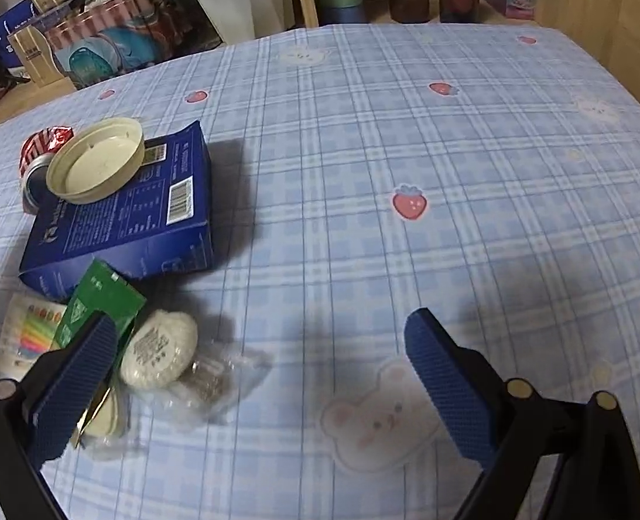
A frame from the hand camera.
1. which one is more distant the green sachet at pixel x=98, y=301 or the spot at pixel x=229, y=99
the spot at pixel x=229, y=99
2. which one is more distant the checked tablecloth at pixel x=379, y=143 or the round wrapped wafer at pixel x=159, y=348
the checked tablecloth
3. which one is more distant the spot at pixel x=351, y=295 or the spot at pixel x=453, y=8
the spot at pixel x=453, y=8
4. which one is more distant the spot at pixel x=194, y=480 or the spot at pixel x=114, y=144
the spot at pixel x=114, y=144
